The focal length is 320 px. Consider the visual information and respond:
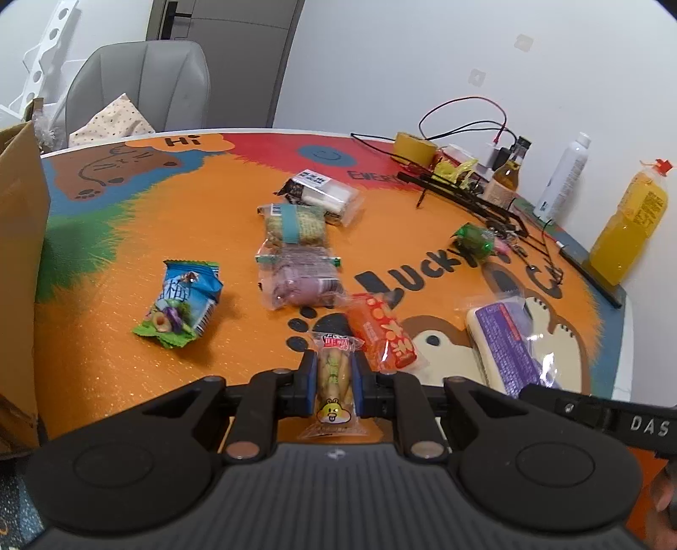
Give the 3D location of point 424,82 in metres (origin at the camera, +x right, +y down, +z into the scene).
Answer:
(0.307, -0.696, 0.902)

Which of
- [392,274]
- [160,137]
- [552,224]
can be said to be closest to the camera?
[392,274]

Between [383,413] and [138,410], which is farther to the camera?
[383,413]

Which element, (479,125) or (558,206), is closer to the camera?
(558,206)

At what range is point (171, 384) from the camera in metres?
0.142

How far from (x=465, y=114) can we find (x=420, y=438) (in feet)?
3.308

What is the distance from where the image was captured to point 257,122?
1.823 metres

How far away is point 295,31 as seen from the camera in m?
1.460

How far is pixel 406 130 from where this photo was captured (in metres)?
1.021

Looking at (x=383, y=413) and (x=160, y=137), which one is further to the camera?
(x=160, y=137)

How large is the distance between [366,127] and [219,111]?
3.380 ft

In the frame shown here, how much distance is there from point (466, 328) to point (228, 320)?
0.180 metres

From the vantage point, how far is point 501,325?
210mm

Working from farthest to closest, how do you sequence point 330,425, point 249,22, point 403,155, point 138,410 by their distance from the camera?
point 249,22, point 403,155, point 330,425, point 138,410

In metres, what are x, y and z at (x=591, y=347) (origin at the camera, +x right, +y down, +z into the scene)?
(0.301, 0.076, 0.274)

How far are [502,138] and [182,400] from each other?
36.74 inches

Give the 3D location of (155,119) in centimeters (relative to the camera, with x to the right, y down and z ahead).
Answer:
(-56.5, -51.4, 77.1)

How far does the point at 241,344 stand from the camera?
175mm

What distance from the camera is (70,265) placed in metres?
0.173

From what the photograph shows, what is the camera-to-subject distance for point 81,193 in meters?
0.239

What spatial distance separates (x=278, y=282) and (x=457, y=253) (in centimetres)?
22.0

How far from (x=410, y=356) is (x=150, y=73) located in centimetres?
105.9

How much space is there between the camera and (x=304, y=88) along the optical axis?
149.0cm
